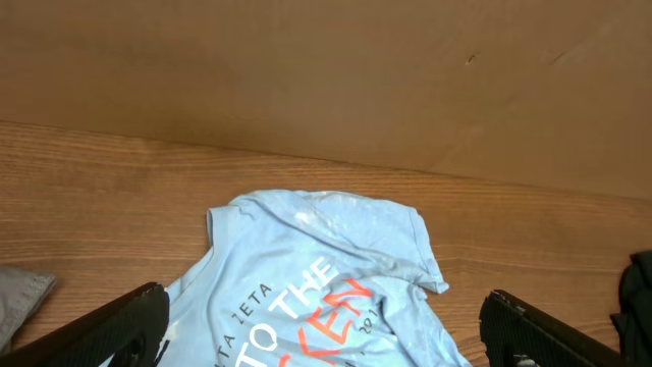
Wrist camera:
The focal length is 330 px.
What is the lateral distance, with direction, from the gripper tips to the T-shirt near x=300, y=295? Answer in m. I'd say 0.035 m to the left.
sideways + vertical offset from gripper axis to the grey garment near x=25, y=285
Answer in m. It's 0.257 m to the left and 0.128 m down.
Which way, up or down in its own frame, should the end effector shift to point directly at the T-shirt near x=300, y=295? For pointing at the T-shirt near x=300, y=295, the required vertical shift in the gripper's own frame is down.
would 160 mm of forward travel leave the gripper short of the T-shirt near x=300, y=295 yes
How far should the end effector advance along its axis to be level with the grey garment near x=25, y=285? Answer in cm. 14.1 cm from the fingertips.
